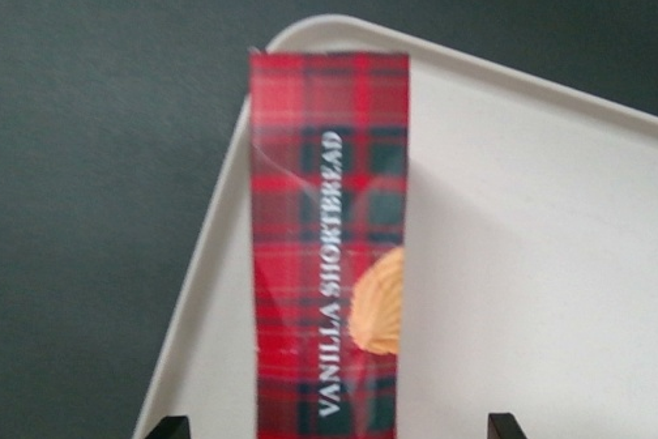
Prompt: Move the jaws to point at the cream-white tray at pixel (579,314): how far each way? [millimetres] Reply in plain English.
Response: 106 mm right and 14 mm up, roughly.

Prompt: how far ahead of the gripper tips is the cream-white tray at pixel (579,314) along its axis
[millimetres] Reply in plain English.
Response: 69 mm along the approach axis.

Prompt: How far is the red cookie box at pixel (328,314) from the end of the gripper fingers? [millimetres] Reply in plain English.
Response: I estimate 48 mm.

